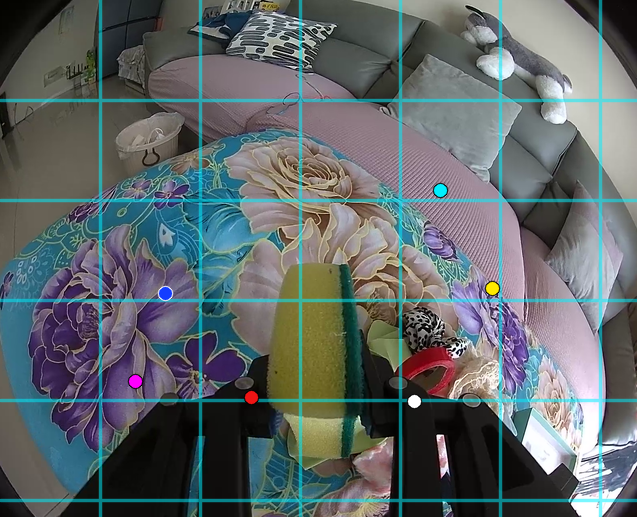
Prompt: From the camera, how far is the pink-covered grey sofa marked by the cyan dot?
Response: 45.0 cm

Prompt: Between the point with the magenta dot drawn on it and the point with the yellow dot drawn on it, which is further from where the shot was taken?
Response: The point with the yellow dot drawn on it

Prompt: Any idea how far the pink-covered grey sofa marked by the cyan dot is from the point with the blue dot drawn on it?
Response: 49.4 cm

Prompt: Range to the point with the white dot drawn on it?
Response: 6.6 cm

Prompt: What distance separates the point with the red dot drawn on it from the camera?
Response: 7.3 cm

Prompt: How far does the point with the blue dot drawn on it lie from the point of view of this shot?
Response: 19.0 cm

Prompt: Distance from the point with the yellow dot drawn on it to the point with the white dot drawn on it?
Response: 37.4 cm

